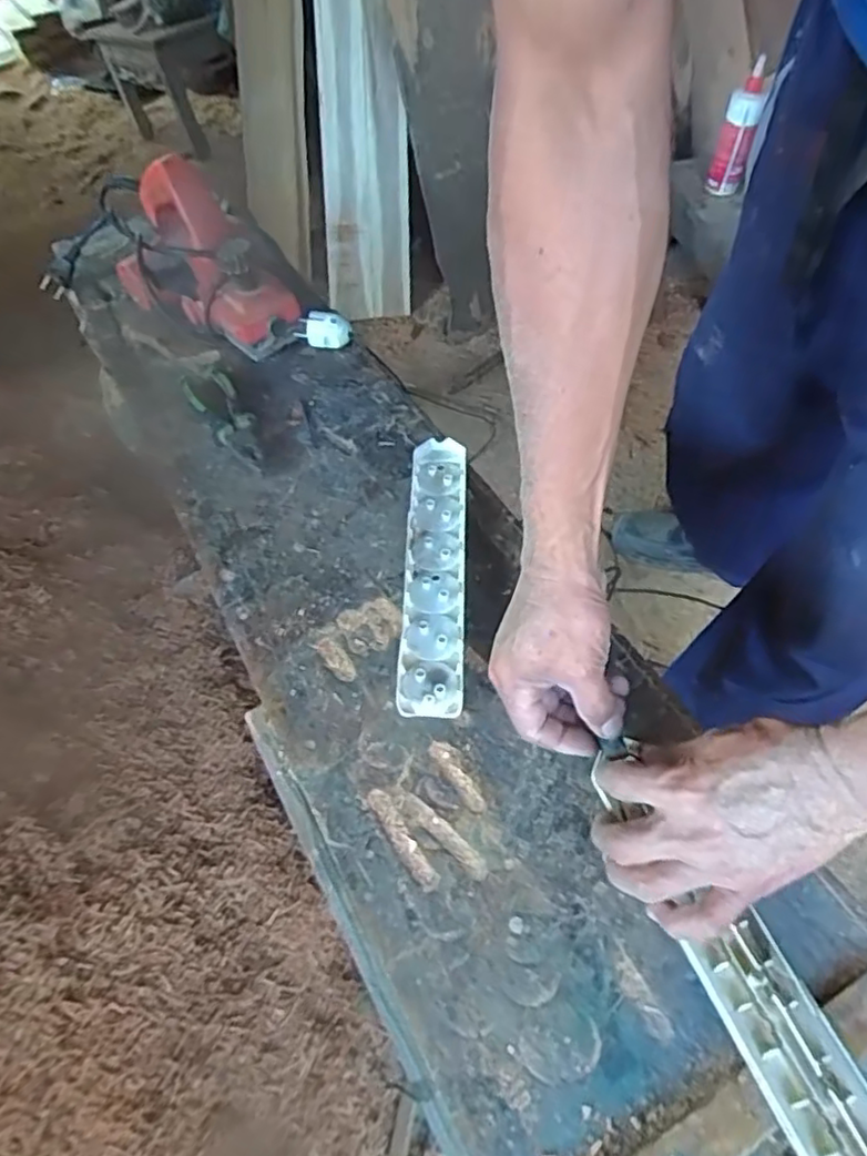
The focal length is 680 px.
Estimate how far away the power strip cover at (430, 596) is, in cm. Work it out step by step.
Edge pixels: (435, 440), (430, 718)
Actual size parallel to the image plane ≈ 22.7 cm
Size in the image = √((435 - 430)² + (718 - 440)²) = 278 px
Depth = focal length × actual size / size in the image = 680 × 22.7 / 278 = 55.5 cm
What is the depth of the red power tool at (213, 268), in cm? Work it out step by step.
Edge pixels: (146, 168), (287, 345)
Actual size parallel to the image plane ≈ 24.4 cm
Size in the image = √((287 - 146)² + (345 - 168)²) = 226 px
Depth = focal length × actual size / size in the image = 680 × 24.4 / 226 = 73.4 cm
